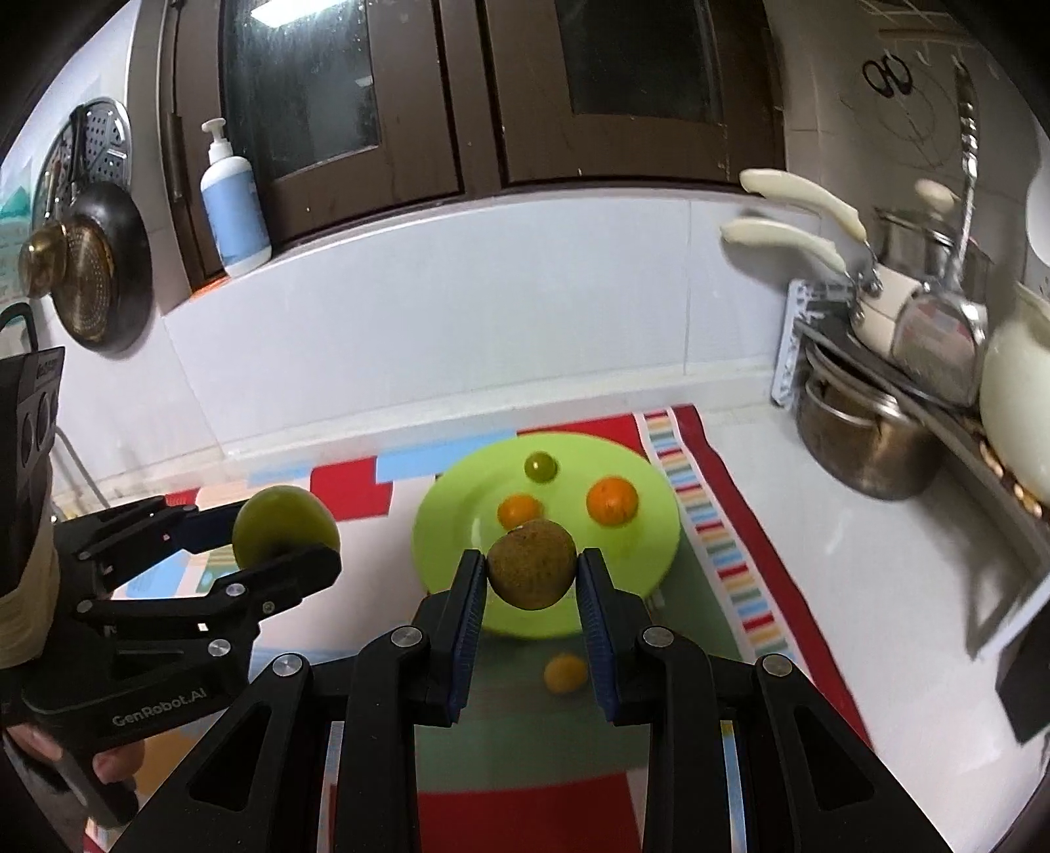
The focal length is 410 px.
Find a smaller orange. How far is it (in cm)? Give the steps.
Position in the image: (610, 499)
Edges: (586, 501), (638, 501)
Span in pixels = 638 − 586 = 52 px
Actual span ≈ 4.2 cm
Distance = focal length × actual span / span in pixels = 410 × 4.2 / 52 = 33.1 cm
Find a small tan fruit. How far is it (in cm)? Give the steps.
Position in the image: (533, 561)
Edges: (497, 594), (570, 536)
Span in pixels = √((570 − 497)² + (594 − 536)²) = 93 px
Actual span ≈ 2.8 cm
Distance = focal length × actual span / span in pixels = 410 × 2.8 / 93 = 12.3 cm
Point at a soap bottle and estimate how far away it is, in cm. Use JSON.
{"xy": [249, 250], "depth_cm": 30.4}
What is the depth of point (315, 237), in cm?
34.8
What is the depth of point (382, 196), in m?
0.343
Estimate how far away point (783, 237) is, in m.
0.287
